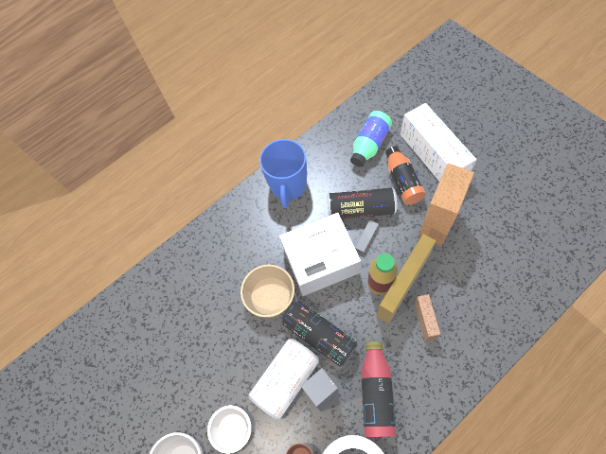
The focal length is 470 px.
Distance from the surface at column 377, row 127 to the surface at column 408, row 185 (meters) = 0.148 m
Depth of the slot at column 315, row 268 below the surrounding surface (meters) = 0.023 m
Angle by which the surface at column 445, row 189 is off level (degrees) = 0°
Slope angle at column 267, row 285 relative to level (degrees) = 0°
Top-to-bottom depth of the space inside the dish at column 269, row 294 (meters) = 0.039 m
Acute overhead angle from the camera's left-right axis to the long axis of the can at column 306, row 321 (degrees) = 37°
